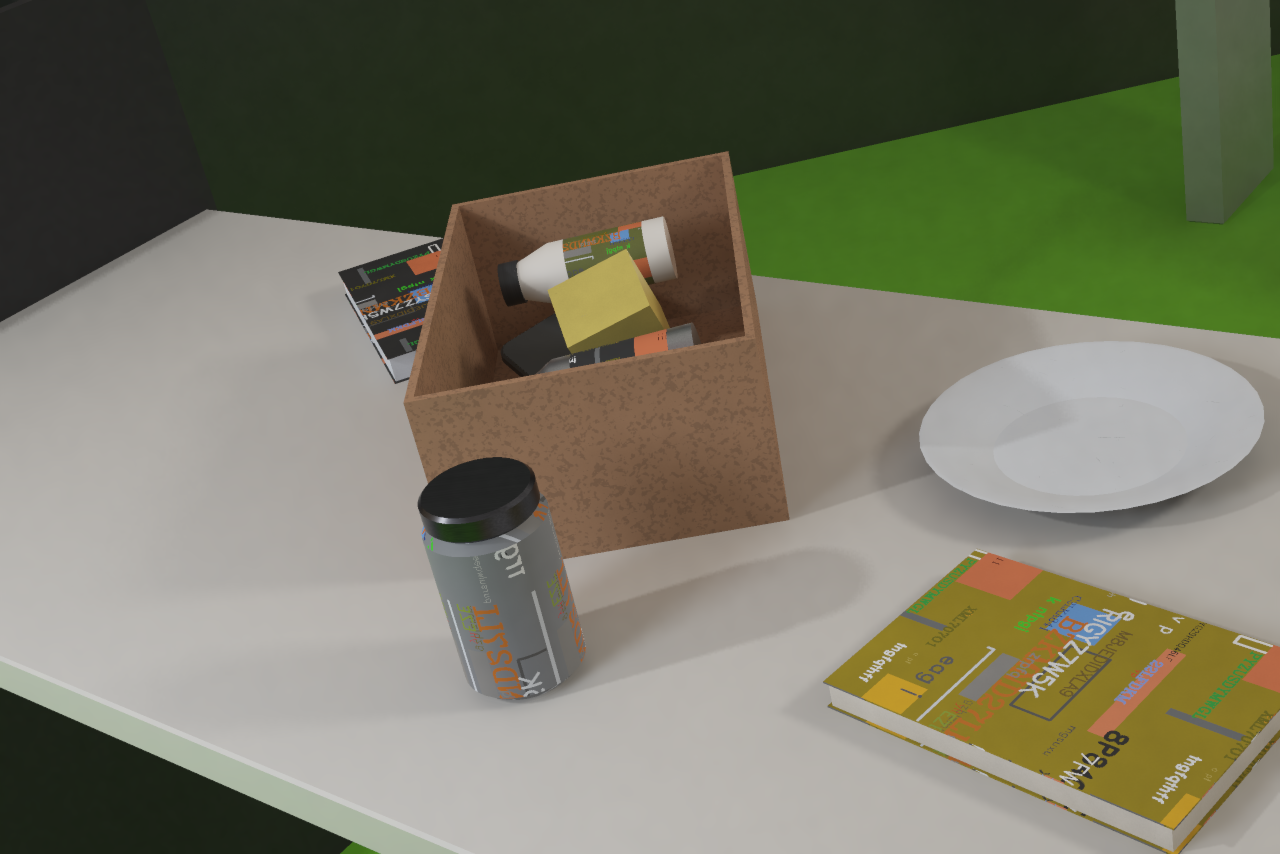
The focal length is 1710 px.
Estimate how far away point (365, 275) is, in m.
1.407
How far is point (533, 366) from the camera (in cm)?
113.1
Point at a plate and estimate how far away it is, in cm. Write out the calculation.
Location: (1091, 427)
Edges: (920, 442), (1263, 411)
Size in pixels = sqrt((1263 - 920)^2 + (442 - 411)^2) = 344 px
Physical size ≈ 19.1 cm
Depth = focal length * physical size / size in pixels = 1710 * 19.1 / 344 = 94.9 cm
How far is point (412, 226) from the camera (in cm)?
360.2
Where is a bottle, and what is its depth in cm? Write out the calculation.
Location: (585, 254)
Edges: (500, 286), (671, 247)
Size in pixels = sqrt((671 - 500)^2 + (286 - 247)^2) = 175 px
Physical size ≈ 12.0 cm
Depth = focal length * physical size / size in pixels = 1710 * 12.0 / 175 = 117.3 cm
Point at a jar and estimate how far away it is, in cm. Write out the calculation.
Location: (501, 578)
Edges: (466, 462), (539, 694)
Size in pixels = sqrt((539 - 466)^2 + (694 - 462)^2) = 243 px
Physical size ≈ 12.7 cm
Depth = focal length * physical size / size in pixels = 1710 * 12.7 / 243 = 89.4 cm
